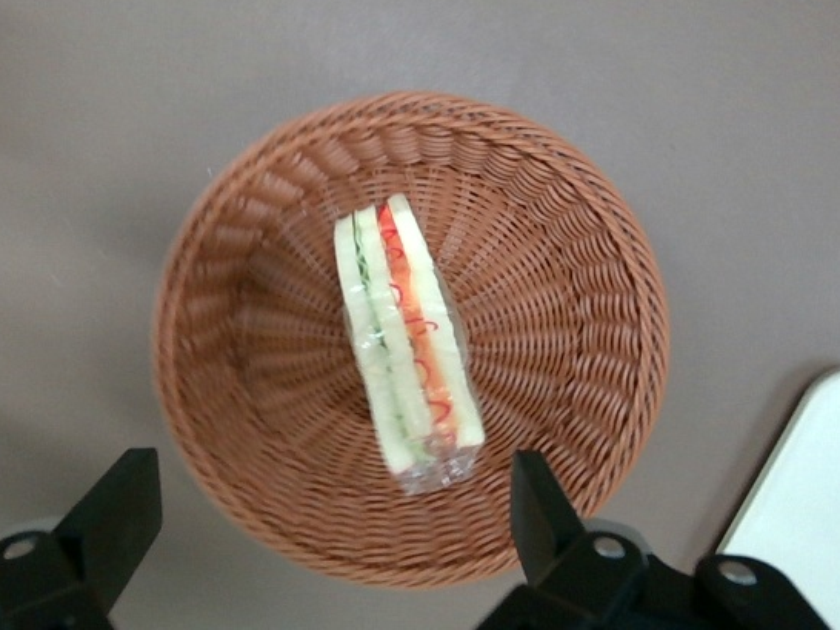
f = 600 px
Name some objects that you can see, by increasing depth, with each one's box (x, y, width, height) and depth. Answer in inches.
wrapped sandwich: [334, 194, 151, 299]; 11.5 in
brown wicker basket: [155, 92, 513, 495]; 14.6 in

